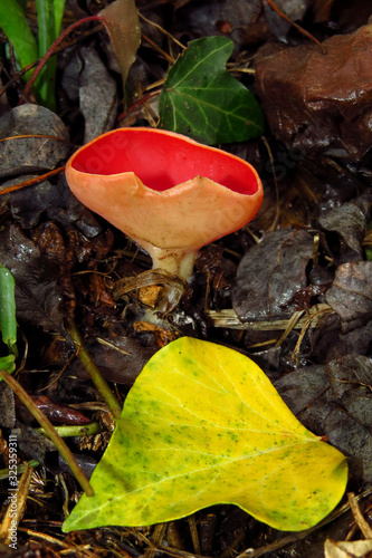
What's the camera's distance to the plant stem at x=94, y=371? 6.2 in
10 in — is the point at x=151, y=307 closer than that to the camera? Yes
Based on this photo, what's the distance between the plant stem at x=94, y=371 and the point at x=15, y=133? 2.1 in
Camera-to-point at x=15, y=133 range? 6.7 in
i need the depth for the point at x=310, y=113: 7.0 in
